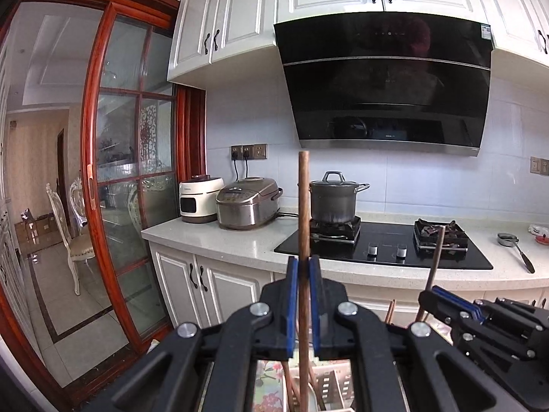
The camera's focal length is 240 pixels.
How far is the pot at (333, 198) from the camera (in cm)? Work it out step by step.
Physical span ≈ 20.2 cm
Edge pixels: (323, 222), (343, 176)
Span in pixels = sqrt((343 - 323)^2 + (222 - 176)^2) = 50 px
Depth = focal length * physical span / span in pixels = 240 * 20.2 / 50 = 97.0 cm
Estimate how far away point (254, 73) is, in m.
1.16
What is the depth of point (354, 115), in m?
0.98
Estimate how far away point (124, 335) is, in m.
1.07
